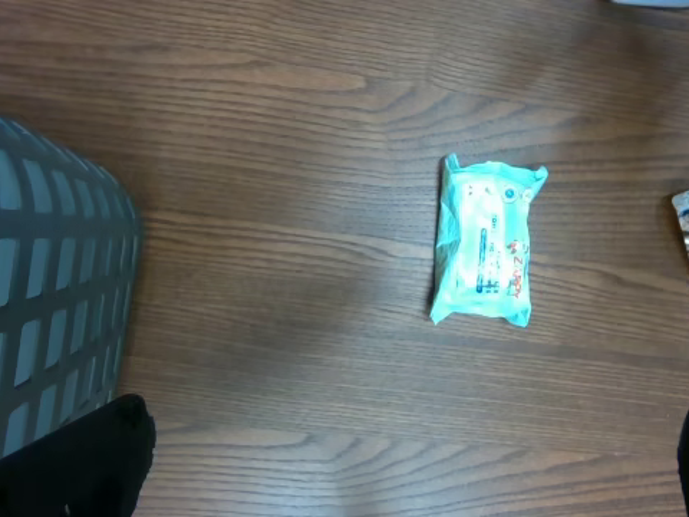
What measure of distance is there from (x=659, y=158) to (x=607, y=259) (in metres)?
0.10

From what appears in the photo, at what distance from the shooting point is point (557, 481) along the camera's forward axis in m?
0.38

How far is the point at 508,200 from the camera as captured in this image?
13.48 inches

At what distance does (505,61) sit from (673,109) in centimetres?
15.1

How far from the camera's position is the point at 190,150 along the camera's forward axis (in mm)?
363

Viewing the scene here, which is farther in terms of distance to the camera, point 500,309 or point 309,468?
point 309,468

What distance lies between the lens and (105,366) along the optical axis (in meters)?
0.30

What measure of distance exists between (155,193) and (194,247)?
0.05 meters

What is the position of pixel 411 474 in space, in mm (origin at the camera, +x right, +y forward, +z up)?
(56, 381, -179)

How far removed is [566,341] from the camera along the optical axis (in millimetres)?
375

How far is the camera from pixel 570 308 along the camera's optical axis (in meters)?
0.37

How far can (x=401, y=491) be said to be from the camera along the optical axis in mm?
382

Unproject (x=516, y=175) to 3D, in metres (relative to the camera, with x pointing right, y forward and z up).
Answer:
(0.130, 0.343, 0.063)

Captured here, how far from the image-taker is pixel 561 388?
14.87 inches

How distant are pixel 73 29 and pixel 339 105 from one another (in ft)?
0.65

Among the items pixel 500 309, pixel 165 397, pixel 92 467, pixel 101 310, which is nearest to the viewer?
pixel 92 467

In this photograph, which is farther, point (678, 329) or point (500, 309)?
point (678, 329)

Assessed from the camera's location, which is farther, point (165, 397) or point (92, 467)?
point (165, 397)

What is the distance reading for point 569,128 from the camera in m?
0.36

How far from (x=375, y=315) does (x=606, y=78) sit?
0.888 feet

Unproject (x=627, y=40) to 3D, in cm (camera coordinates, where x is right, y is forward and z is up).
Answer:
(23.3, 36.0, 17.9)

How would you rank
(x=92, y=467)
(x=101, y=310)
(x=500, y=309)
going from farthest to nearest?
(x=500, y=309)
(x=101, y=310)
(x=92, y=467)

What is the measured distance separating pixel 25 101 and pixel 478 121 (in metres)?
0.34
